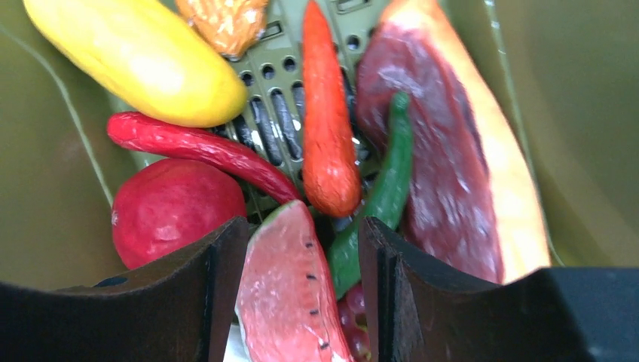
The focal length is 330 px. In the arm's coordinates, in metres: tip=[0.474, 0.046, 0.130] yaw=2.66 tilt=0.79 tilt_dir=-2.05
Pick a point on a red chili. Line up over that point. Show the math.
Red chili: at (140, 133)
Spot straight below the gripper: (304, 207)
Offset right in the image ≈ -0.101 m
Offset up in the image ≈ 0.043 m
Image right, in the arm's axes = (cos(yaw), sin(yaw)) = (cos(2.66), sin(2.66)) = (-0.886, 0.463)
Image up, in the arm's axes = (-sin(yaw), cos(yaw)) = (-0.463, -0.886)
Move = offset right × image right + offset up × image up = -0.101 × (-0.886, 0.463) + 0.043 × (-0.463, -0.886) = (0.070, -0.085) m
New position = tip + move = (0.474, 0.046) + (0.070, -0.085) = (0.544, -0.039) m
Distance to move = √(0.070² + (-0.085)²) = 0.110 m
Lined up already (within 0.02 m)? 0.110 ≥ 0.02, so no
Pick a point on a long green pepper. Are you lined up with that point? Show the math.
Long green pepper: at (386, 199)
Spot straight below the gripper: (304, 207)
Offset right in the image ≈ 0.046 m
Offset up in the image ≈ 0.006 m
Image right, in the arm's axes = (cos(yaw), sin(yaw)) = (cos(2.66), sin(2.66)) = (-0.886, 0.463)
Image up, in the arm's axes = (-sin(yaw), cos(yaw)) = (-0.463, -0.886)
Move = offset right × image right + offset up × image up = 0.046 × (-0.886, 0.463) + 0.006 × (-0.463, -0.886) = (-0.044, 0.016) m
New position = tip + move = (0.474, 0.046) + (-0.044, 0.016) = (0.430, 0.062) m
Distance to move = √((-0.044)² + 0.016²) = 0.047 m
Lined up (within 0.02 m)? 0.047 ≥ 0.02, so no
